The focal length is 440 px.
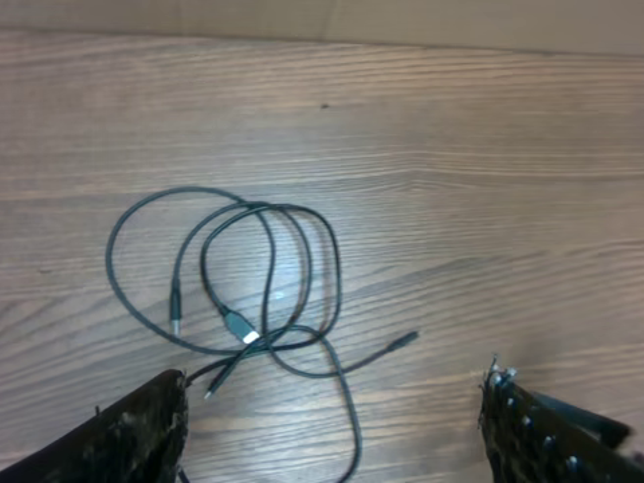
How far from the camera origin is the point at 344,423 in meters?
0.42

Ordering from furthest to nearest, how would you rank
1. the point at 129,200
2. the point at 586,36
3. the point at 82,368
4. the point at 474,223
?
the point at 586,36 → the point at 474,223 → the point at 129,200 → the point at 82,368

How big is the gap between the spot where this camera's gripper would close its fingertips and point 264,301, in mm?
331

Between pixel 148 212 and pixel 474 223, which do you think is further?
pixel 474 223

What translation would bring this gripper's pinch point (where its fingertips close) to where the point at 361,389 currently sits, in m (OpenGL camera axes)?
(0.036, -0.111, -0.330)

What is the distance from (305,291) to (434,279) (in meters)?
0.14

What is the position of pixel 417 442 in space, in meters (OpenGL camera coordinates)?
(0.095, -0.199, -0.427)

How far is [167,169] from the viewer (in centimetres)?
42.6

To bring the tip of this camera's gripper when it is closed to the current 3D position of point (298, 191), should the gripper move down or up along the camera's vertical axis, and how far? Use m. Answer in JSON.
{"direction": "up", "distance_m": 0.085}

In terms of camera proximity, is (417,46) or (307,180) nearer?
(307,180)

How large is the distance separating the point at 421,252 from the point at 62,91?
0.39 m

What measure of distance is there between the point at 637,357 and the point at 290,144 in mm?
476

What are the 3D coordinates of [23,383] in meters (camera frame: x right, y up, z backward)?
(-0.247, -0.118, -0.370)

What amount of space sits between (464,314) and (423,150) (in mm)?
187

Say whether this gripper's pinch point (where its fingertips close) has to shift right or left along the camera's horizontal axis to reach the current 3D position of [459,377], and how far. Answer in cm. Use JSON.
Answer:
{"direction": "right", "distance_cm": 14.0}

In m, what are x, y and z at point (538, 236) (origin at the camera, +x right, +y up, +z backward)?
(0.254, 0.005, -0.498)

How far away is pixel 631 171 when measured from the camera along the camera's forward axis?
21.51 inches

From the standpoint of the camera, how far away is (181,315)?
15.90 inches

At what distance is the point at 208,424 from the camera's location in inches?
15.43

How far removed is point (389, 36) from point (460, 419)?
424mm

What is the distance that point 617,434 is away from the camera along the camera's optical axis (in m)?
0.33

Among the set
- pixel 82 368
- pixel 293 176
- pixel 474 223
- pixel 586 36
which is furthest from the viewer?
pixel 586 36

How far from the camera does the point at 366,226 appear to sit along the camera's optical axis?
0.46 metres

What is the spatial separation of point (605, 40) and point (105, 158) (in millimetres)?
613

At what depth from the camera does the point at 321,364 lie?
1.384 ft

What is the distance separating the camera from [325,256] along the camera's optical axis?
17.39 inches
